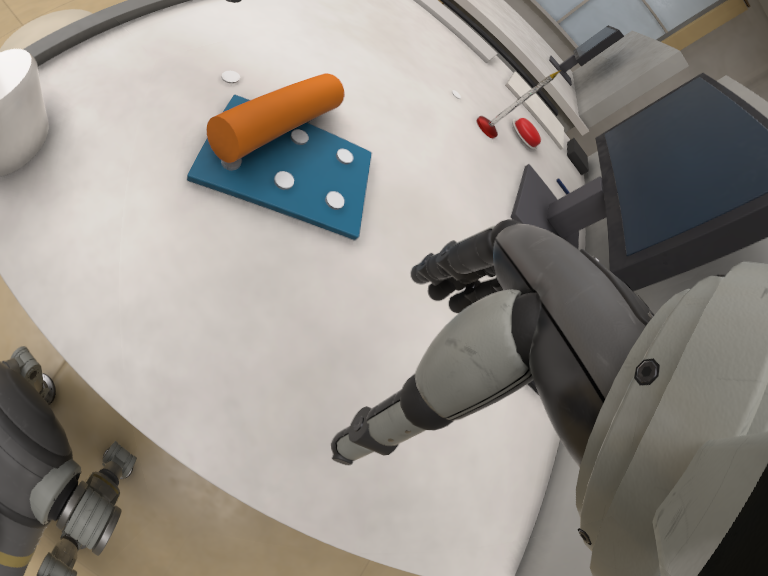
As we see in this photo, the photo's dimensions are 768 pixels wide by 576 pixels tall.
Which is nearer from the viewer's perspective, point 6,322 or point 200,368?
point 200,368

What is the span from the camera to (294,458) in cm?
27.2

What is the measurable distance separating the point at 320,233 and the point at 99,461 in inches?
37.93

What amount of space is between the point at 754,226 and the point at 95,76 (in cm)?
82.9

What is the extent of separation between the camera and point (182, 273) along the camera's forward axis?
0.268 metres

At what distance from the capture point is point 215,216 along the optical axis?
0.986ft

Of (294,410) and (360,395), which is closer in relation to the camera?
(294,410)

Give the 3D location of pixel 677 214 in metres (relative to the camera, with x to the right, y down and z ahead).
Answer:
(0.406, -0.102, 0.334)

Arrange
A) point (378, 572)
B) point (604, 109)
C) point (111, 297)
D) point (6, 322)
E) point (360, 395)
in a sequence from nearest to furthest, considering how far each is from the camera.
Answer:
point (111, 297)
point (360, 395)
point (6, 322)
point (378, 572)
point (604, 109)

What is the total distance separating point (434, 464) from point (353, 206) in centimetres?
31.2

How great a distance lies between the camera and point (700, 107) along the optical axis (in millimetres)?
374

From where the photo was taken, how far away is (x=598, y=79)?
1519 mm

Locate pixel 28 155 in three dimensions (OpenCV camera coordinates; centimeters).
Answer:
(-36.1, -13.4, 18.4)

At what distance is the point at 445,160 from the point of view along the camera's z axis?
1.756ft

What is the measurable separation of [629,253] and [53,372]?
135.8 cm

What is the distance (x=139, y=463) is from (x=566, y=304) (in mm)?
1094

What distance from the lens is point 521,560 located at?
1.189 feet

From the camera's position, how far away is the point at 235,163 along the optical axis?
312 millimetres

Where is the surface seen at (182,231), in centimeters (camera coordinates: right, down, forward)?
(-19.1, -5.4, 27.8)

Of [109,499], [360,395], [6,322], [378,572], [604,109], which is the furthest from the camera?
[604,109]

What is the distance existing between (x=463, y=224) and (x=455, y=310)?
34.5 cm

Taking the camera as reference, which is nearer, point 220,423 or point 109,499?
point 220,423

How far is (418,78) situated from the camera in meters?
0.594
